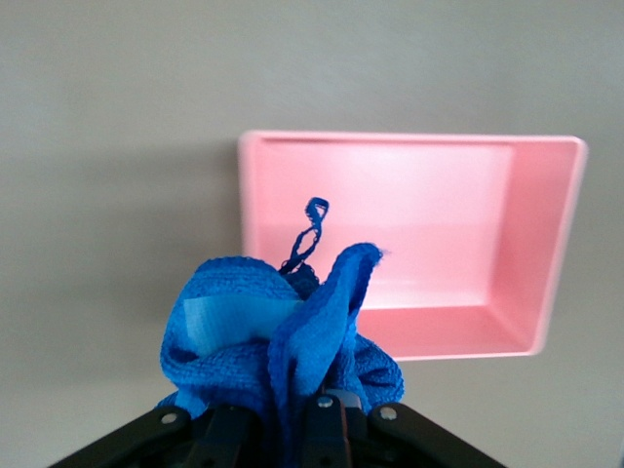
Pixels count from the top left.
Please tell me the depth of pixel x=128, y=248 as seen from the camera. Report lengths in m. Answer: Depth: 0.440 m.
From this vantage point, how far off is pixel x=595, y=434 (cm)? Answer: It's about 59.0 cm away.
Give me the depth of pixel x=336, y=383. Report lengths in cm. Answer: Close to 15.2 cm.
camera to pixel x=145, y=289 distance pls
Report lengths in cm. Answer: That's 45.7 cm.
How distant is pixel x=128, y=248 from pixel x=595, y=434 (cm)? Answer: It comes to 74.0 cm.
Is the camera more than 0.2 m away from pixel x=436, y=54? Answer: yes
